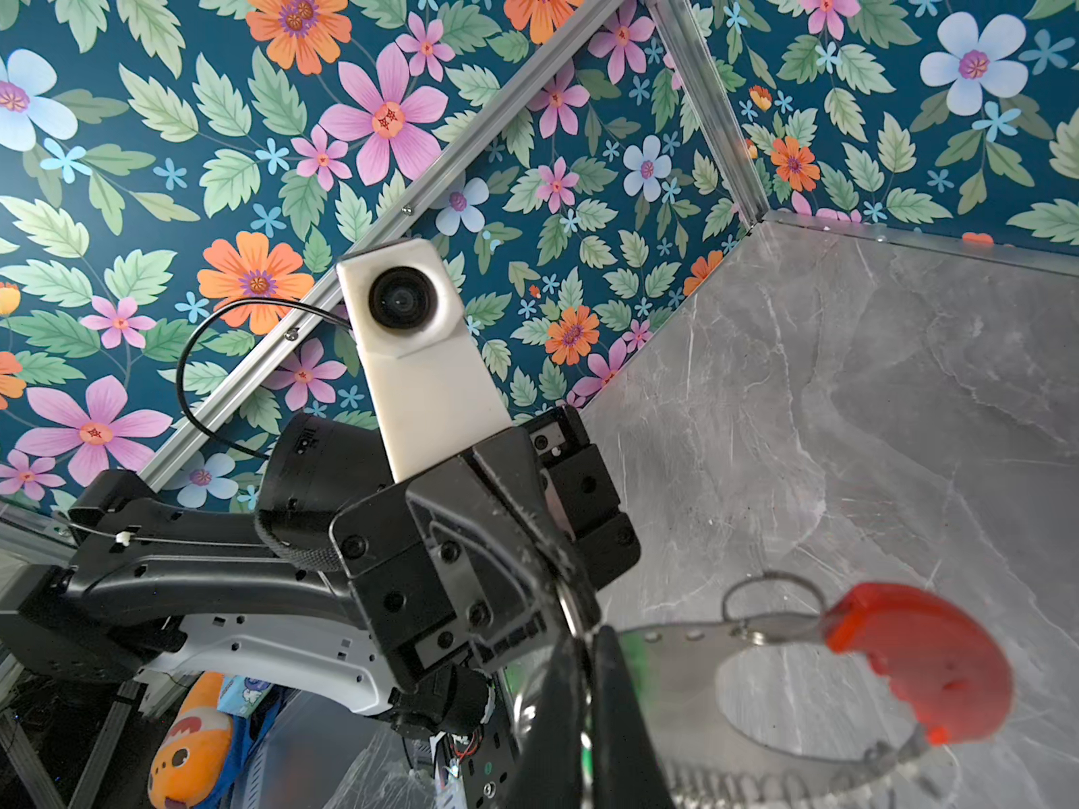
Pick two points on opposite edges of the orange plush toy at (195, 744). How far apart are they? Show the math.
Physical size ~ 10.5 cm
Endpoints: (168, 731), (226, 760)
Apparent size = sqrt((226 - 168)**2 + (760 - 731)**2) = 65 px
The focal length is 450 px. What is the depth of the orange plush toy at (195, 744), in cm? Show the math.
Distance = focal length * physical size / apparent size = 450 * 10.5 / 65 = 72.7 cm
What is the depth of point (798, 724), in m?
0.368
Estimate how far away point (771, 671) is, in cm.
39.9
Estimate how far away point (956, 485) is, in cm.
39.5
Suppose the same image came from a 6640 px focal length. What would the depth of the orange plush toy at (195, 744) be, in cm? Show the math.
Distance = focal length * physical size / apparent size = 6640 * 10.5 / 65 = 1072.6 cm
